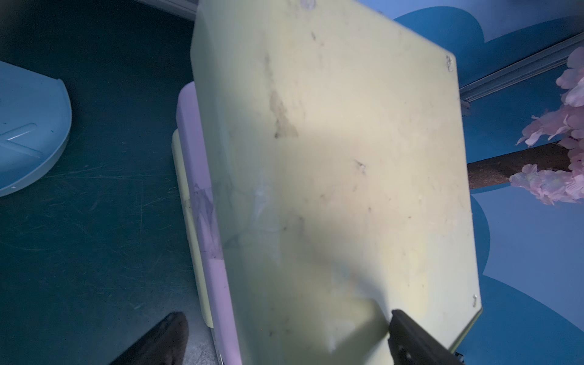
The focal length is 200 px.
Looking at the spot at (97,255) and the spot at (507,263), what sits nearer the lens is the spot at (97,255).
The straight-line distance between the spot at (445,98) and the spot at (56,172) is 13.5 inches.
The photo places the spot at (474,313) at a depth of 6.1 inches.
